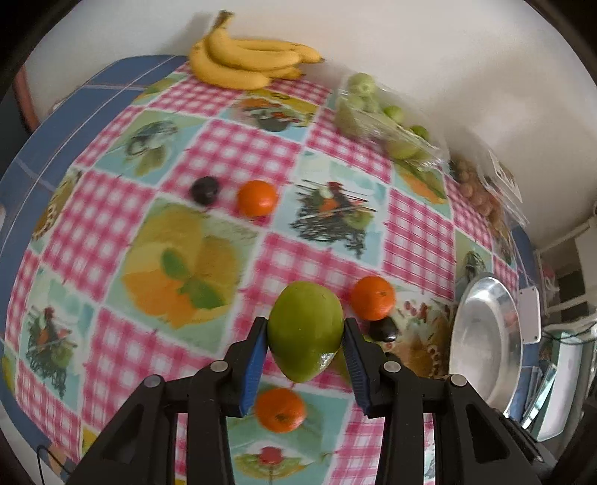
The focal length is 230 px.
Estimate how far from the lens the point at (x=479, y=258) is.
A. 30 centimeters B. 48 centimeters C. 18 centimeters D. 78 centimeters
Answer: A
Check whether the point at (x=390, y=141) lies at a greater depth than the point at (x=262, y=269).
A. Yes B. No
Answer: A
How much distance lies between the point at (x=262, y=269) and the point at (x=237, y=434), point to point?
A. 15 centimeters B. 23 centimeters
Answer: A
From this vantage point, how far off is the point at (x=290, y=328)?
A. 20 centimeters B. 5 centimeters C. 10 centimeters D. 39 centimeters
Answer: C
